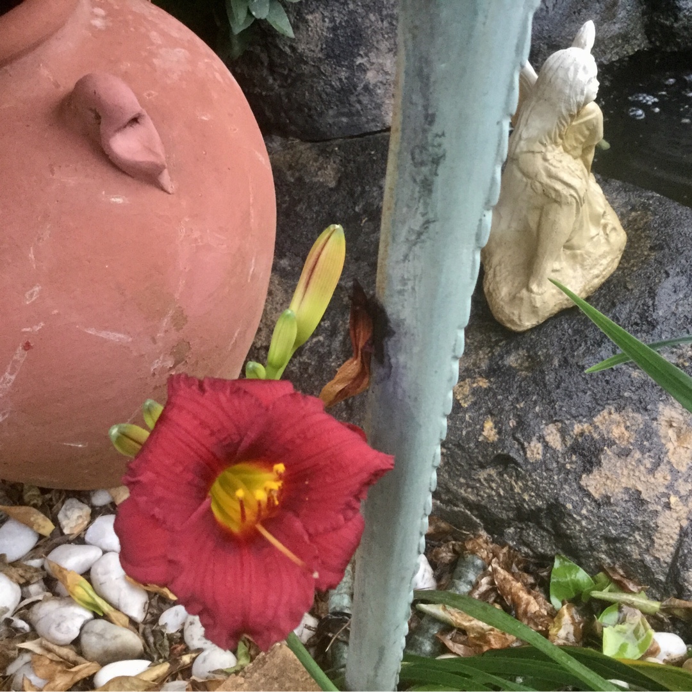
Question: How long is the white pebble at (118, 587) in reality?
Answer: About 1.7 in.

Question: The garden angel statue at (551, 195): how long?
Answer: About 8.0 in.

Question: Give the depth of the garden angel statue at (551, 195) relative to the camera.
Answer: About 24.4 in.

